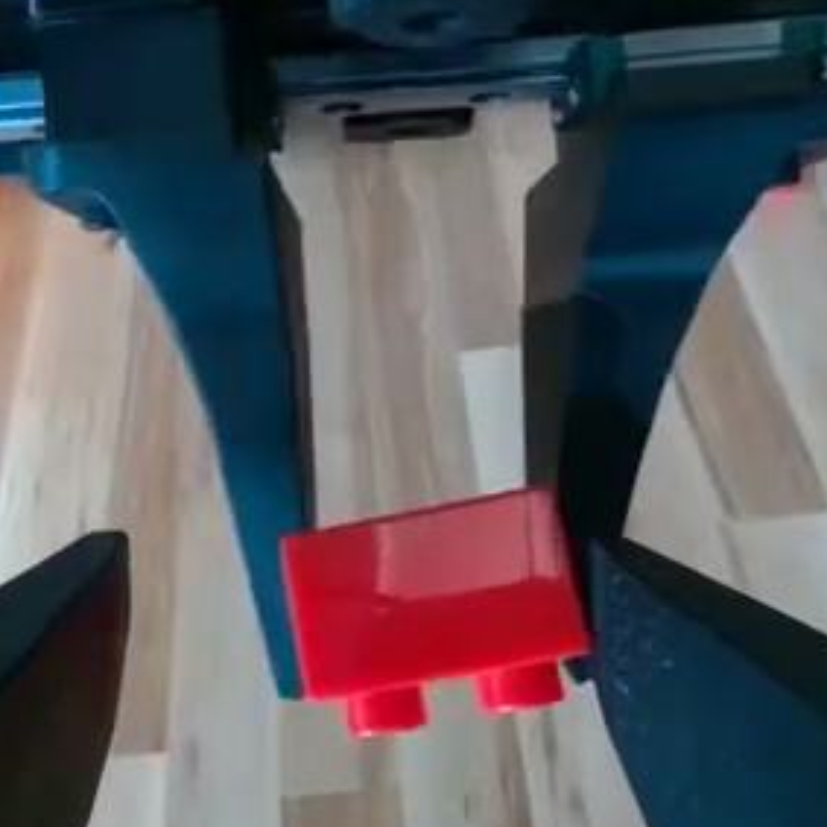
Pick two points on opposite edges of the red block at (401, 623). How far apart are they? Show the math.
Real size ~ 3.1 cm
Endpoints: (298, 643), (573, 590)
Size in the image = sqrt((573 - 298)**2 + (643 - 590)**2) = 280 px
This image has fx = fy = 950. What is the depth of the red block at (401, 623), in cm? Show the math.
Distance from the camera = focal length * real size / size in the image = 950 * 3.1 / 280 = 10.5 cm
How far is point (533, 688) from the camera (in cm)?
10.4
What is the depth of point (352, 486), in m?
0.412
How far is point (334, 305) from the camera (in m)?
0.475
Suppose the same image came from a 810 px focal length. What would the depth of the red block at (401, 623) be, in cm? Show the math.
Distance from the camera = focal length * real size / size in the image = 810 * 3.1 / 280 = 9.0 cm
